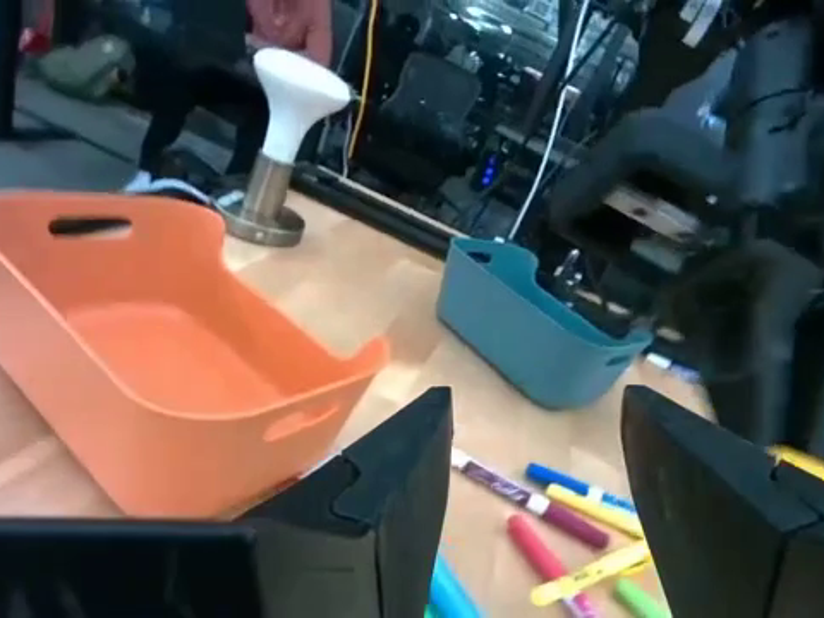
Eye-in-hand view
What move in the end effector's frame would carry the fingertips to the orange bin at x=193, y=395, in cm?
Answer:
Left by 17.8 cm / down by 10.5 cm / forward by 20.0 cm.
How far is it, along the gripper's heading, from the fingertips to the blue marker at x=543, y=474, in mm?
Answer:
Roughly 241 mm.
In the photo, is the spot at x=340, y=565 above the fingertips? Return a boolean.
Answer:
False.
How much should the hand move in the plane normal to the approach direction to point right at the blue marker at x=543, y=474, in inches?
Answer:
Right by 1.6 in / down by 7.5 in.
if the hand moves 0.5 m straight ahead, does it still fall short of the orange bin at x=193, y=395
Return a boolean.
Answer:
False
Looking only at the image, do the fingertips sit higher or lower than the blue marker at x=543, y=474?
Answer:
Higher.
